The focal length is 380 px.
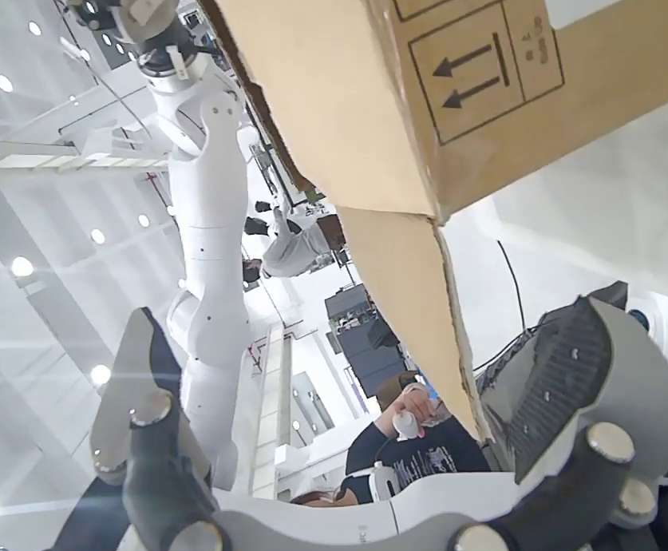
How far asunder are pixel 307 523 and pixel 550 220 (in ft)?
1.452

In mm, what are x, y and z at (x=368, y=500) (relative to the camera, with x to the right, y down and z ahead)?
(93, 653, 1052)

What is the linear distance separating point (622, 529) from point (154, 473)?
0.092m

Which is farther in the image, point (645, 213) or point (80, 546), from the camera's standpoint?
point (645, 213)

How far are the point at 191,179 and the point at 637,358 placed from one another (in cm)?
47.7

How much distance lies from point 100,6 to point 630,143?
0.428m

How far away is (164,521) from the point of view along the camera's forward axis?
64 mm

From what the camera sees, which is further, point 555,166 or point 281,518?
point 281,518

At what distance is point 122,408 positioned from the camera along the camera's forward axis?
0.289 ft

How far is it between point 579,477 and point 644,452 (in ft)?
0.063

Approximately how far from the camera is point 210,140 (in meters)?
0.443

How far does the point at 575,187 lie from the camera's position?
0.295 m

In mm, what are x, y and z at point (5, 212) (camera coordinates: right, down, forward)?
(-3732, -716, 4345)

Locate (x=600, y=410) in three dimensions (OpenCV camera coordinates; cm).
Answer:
(5.0, 2.6, 6.6)

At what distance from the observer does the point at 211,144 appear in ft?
1.464

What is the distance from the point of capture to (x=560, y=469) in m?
0.063

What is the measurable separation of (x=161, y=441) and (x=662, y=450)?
3.97 inches

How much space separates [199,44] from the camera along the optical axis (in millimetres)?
395

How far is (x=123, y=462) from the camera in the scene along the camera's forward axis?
0.256 ft

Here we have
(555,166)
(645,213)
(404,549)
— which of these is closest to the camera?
(404,549)

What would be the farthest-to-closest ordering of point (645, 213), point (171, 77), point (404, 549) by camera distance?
1. point (171, 77)
2. point (645, 213)
3. point (404, 549)

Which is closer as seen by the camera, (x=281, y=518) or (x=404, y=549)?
(x=404, y=549)

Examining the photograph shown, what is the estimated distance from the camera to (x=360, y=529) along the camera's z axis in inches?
16.88
